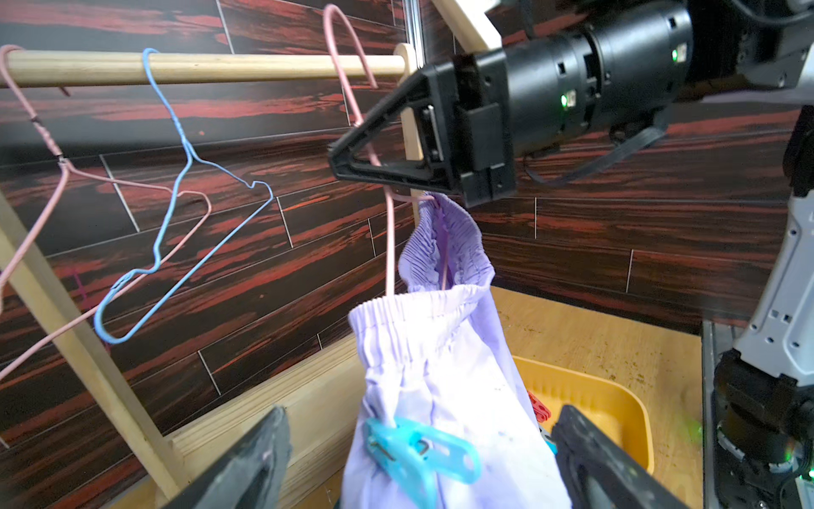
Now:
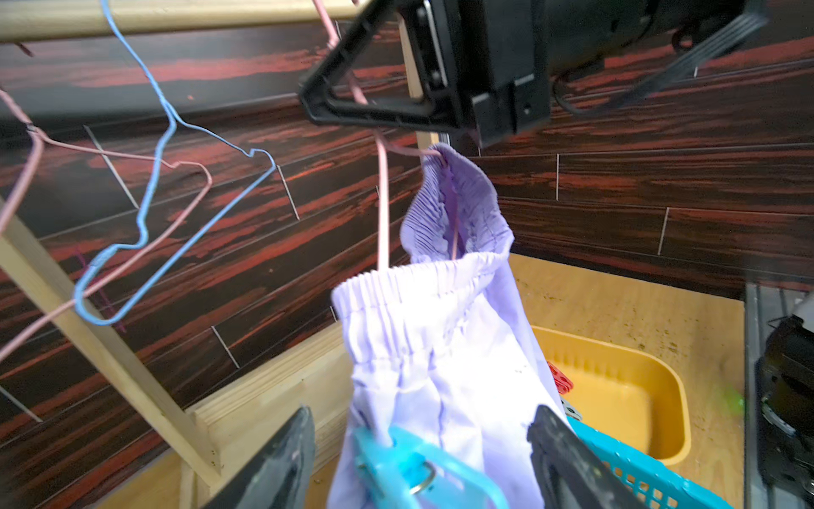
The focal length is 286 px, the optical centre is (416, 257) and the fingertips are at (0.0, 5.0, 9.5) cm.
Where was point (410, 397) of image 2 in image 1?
[409, 395]
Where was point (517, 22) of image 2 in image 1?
[492, 130]
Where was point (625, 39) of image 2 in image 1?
[572, 134]
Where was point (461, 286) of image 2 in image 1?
[450, 311]
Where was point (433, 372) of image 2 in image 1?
[427, 377]
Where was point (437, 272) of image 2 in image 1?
[432, 299]
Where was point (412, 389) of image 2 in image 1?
[411, 389]
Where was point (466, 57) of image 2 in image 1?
[457, 143]
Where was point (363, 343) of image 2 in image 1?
[375, 351]
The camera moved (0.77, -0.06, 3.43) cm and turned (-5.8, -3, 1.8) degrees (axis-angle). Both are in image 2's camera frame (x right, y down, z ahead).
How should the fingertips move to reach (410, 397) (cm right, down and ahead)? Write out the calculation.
Same point in image 1: (409, 395)
Lens distortion: small
Corrected for the turn = (409, 395) rotated by (5.8, 3, -1.8) degrees = (428, 361)
Disparity in y = 361 - 397 = -36 px
Pixels from centre = 361 - 257 = 104 px
Depth = (focal length * move down - pixels from centre * move ahead) / disparity = (286 * (-0.06) - 104 * 3.43) / (-36) = (-17.16 - 356.72) / (-36) = -373.88 / (-36) = 10.4 cm
Right of the camera ~ -0.2 cm
Down from the camera ~ 4.8 cm
From the fingertips = (right, down, depth) - fingertips = (-0.2, 4.8, 10.4) - (0.0, 5.0, 9.5) = (-0.2, -0.2, 0.9) cm
If I closed now, would that point be between the fingertips? maybe
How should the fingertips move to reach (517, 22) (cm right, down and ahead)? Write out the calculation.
Same point in image 1: (492, 130)
Lens distortion: small
Corrected for the turn = (492, 130) rotated by (5.8, 3, -1.8) degrees = (508, 88)
Disparity in y = 88 - 22 = 66 px
Pixels from centre = 88 - 257 = -169 px
Depth = (focal length * move down - pixels from centre * move ahead) / disparity = (286 * (-0.06) - (-169) * 3.43) / 66 = (-17.16 - (-579.67)) / 66 = 562.51 / 66 = 8.5 cm
Right of the camera ~ 3.0 cm
Down from the camera ~ -6.6 cm
From the fingertips = (right, down, depth) - fingertips = (3.0, -6.6, 8.5) - (0.0, 5.0, 9.5) = (3.0, -11.6, -1.0) cm
If I closed now, would that point be between the fingertips? no
